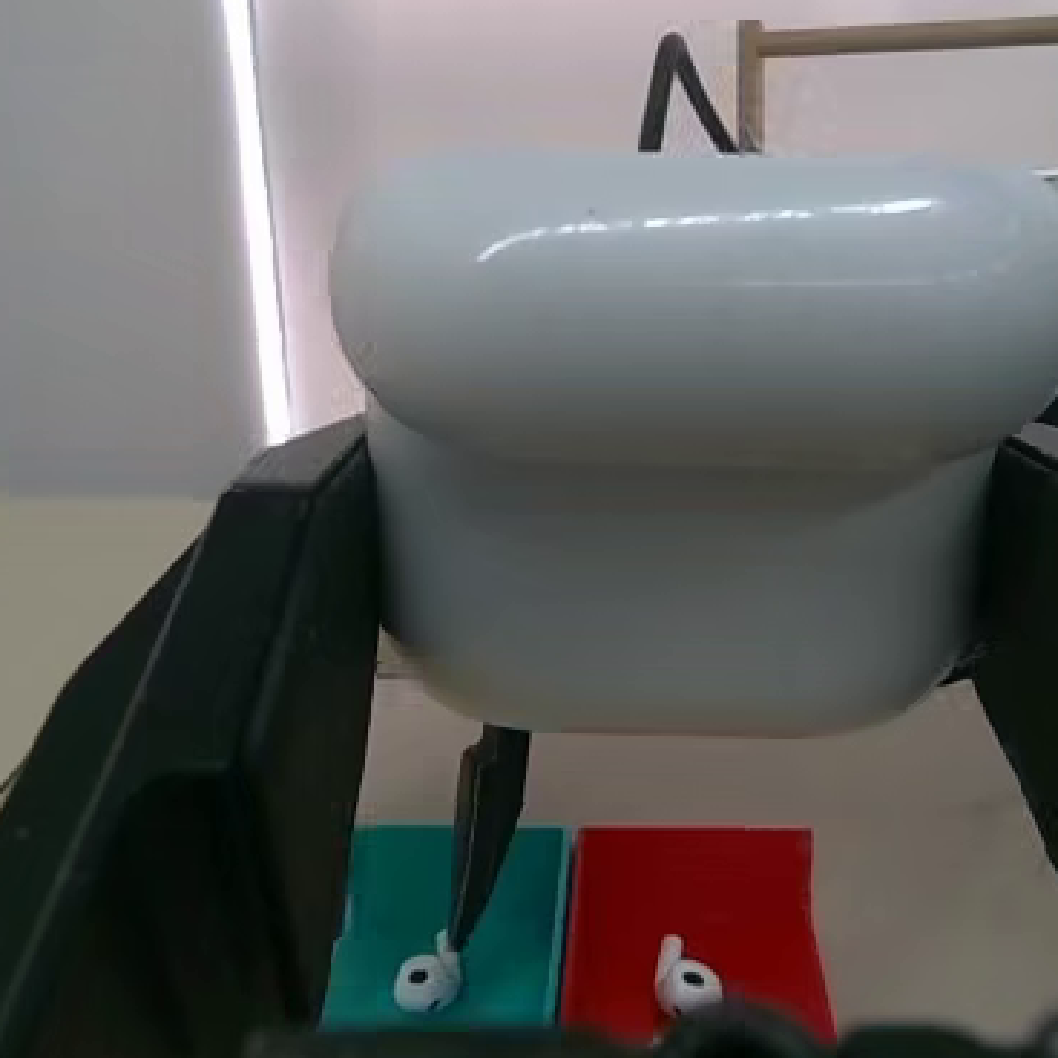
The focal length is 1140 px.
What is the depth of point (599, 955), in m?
0.326
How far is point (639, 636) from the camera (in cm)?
9.0
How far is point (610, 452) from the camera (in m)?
0.080
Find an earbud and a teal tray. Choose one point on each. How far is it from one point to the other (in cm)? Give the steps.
Earbud: pixel (429, 978), depth ≈ 31.0 cm
Teal tray: pixel (498, 993), depth ≈ 31.4 cm
Offset across the image ≈ 2.0 cm
Depth offset = 31.4 - 31.0 = 0.4 cm
Straight-line distance = √(offset across the image² + depth offset²) = √(2.0² + 0.4²) = 2.0 cm
